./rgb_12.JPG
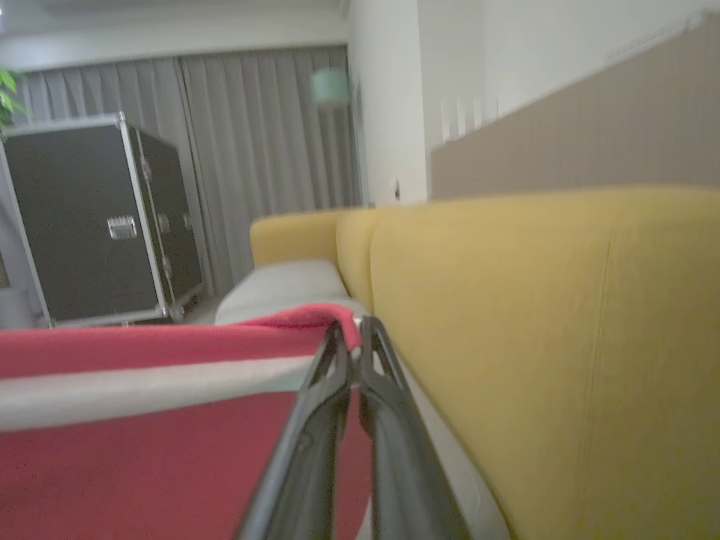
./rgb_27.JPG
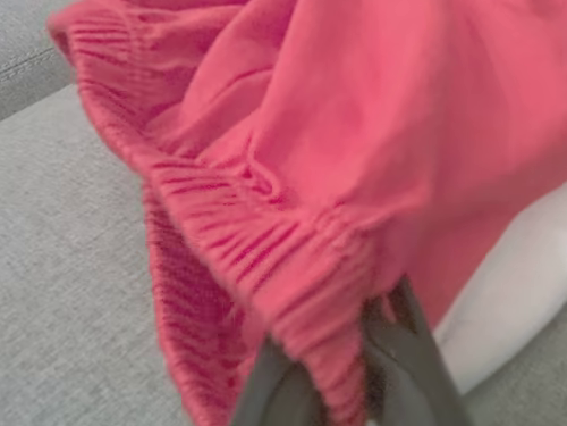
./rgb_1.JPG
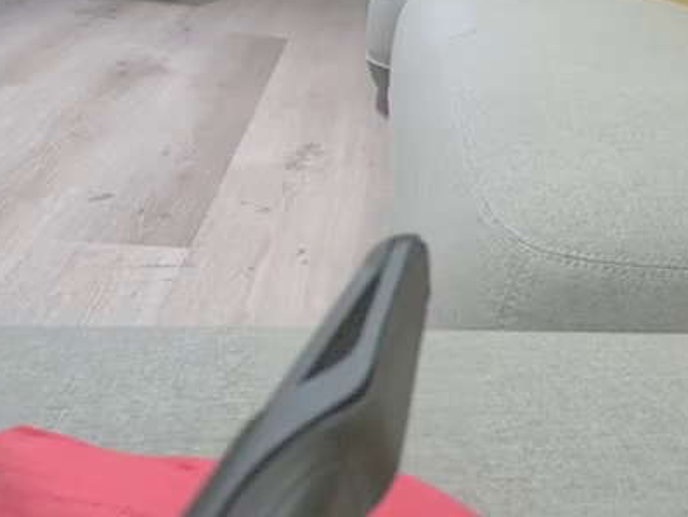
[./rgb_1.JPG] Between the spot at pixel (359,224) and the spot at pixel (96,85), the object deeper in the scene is the spot at pixel (96,85).
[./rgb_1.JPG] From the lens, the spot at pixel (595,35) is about 1.0 meters away.
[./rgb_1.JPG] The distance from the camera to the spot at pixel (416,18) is 1.2 meters.
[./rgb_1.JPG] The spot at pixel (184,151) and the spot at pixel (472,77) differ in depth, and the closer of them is the spot at pixel (472,77).
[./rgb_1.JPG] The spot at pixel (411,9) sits 1.3 meters from the camera.
